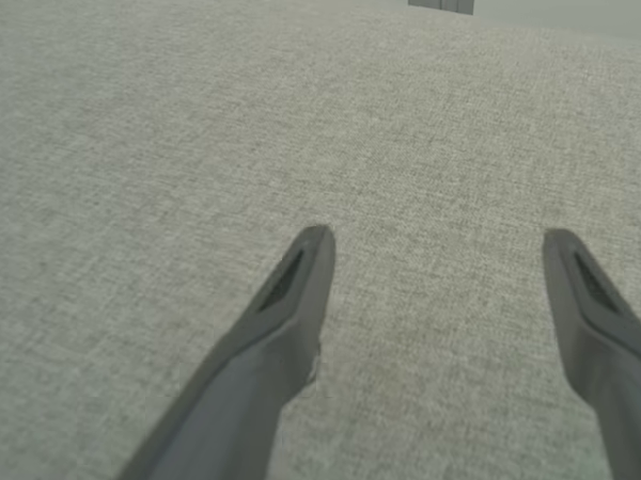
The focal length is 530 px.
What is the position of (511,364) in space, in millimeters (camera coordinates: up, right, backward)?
(-28, 42, -112)

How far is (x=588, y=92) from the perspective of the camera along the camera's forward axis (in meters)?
0.19

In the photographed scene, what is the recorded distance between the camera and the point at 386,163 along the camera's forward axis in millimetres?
163

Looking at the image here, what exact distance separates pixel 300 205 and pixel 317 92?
6.5 cm

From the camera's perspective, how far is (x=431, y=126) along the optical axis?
0.18 meters

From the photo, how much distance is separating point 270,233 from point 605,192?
0.325 ft

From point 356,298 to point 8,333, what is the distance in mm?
80

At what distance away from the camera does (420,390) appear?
0.11 meters

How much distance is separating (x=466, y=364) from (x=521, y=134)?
9.2 centimetres

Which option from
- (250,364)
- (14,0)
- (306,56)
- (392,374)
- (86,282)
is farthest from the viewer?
(14,0)

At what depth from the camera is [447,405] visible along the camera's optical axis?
108 mm

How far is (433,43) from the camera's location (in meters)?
0.23

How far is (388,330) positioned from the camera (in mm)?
122

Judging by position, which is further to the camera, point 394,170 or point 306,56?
point 306,56

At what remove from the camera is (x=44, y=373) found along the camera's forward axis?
0.415 feet

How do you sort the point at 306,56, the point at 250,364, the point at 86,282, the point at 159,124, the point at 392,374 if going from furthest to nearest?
the point at 306,56
the point at 159,124
the point at 86,282
the point at 392,374
the point at 250,364

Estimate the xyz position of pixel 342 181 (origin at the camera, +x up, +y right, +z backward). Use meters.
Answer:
(0.017, 0.007, -0.159)

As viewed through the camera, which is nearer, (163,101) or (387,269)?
(387,269)

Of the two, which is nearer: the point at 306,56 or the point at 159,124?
the point at 159,124

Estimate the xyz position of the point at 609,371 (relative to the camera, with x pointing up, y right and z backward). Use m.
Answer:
(-0.020, 0.042, -0.073)

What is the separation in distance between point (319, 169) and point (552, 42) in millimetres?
148

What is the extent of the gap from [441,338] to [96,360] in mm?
76

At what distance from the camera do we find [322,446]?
107mm
